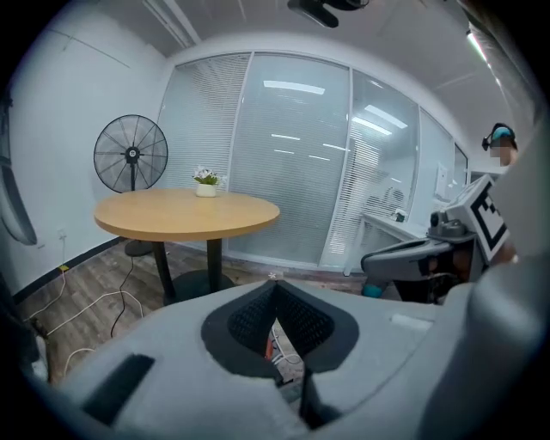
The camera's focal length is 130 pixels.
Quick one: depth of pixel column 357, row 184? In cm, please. 116.3 centimetres
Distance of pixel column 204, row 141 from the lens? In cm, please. 109.7 centimetres
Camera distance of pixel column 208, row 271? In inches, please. 25.0 inches
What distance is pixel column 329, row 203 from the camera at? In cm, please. 122.6 centimetres
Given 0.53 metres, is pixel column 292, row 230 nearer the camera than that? No
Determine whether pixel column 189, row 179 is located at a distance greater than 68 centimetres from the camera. Yes
